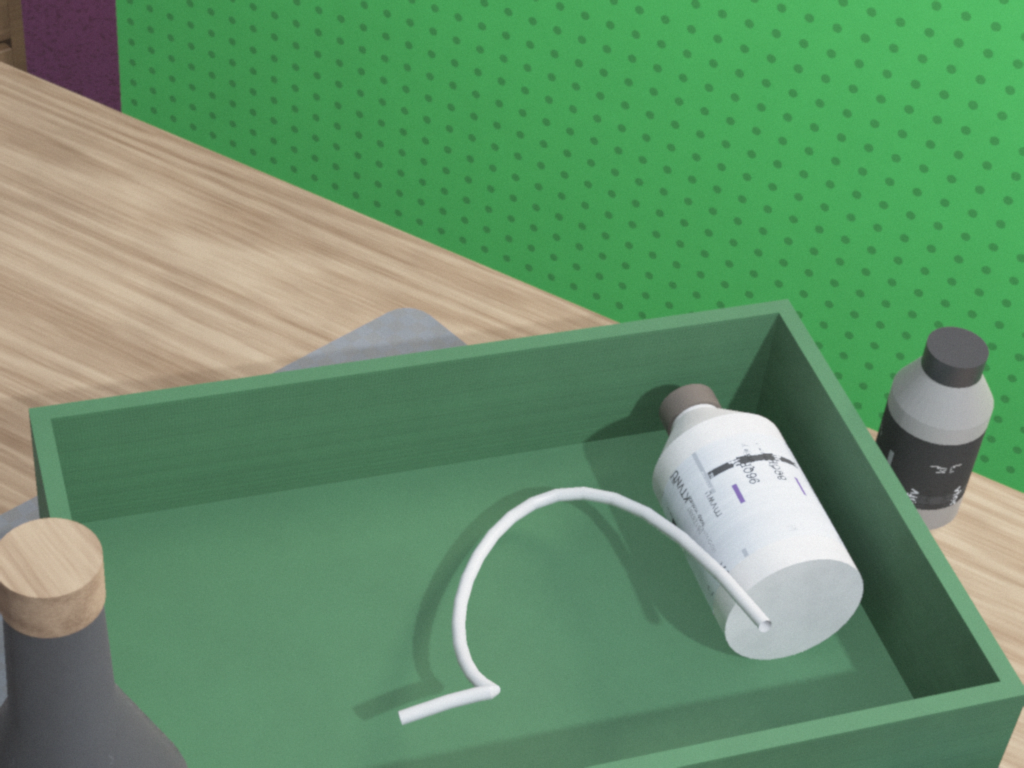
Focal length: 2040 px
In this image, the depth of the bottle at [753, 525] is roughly 0.928 m.
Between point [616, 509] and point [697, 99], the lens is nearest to point [616, 509].
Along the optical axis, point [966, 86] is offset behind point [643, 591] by 0.237 m.
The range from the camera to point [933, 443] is 0.990 m.
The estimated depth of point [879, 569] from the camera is 0.961 m.
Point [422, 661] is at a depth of 0.937 m.
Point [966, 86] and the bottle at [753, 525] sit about 0.410 m from each other.
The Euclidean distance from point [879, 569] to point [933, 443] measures 0.072 m.
